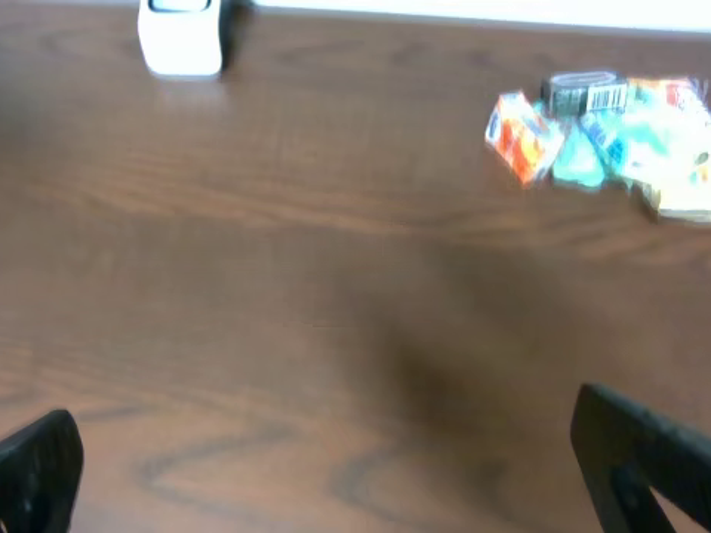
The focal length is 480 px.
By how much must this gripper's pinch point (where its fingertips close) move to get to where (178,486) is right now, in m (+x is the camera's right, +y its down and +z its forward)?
(-0.114, 0.119, 0.229)

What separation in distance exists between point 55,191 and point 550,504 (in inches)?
19.66

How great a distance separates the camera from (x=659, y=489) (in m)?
0.076

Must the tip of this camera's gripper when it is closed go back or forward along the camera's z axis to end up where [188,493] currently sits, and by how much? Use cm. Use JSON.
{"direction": "forward", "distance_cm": 22.7}

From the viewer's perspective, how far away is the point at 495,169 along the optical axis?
489 mm

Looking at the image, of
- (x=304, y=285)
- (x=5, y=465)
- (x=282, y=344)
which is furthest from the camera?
(x=304, y=285)

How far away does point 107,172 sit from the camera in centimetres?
46.2

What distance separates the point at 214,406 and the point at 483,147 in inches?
14.22

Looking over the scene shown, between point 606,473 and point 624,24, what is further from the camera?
point 624,24

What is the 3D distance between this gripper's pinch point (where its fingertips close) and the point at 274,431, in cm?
27.1

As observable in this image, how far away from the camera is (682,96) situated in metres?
0.462

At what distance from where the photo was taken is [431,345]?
389 millimetres

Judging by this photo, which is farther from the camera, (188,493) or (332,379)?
(332,379)

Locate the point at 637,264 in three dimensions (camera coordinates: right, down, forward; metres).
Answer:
(0.245, -0.002, 0.440)

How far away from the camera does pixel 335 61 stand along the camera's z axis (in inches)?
22.34

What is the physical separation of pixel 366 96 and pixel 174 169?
22.5 centimetres

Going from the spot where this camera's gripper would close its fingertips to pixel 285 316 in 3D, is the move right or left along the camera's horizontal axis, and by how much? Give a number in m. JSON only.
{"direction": "left", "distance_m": 0.050}

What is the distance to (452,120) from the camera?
20.56 inches

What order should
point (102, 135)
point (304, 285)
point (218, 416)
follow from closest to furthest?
1. point (218, 416)
2. point (304, 285)
3. point (102, 135)

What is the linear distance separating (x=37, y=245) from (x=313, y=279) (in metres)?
0.257

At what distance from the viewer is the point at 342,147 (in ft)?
1.626

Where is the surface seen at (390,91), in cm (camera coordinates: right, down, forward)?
(3.8, -19.7, 54.4)

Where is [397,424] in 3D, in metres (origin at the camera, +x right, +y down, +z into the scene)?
(0.030, 0.115, 0.356)

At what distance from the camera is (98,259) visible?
411 millimetres

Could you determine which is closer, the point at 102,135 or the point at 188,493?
the point at 188,493

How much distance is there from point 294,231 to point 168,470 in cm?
22.0

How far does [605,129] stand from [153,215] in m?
0.417
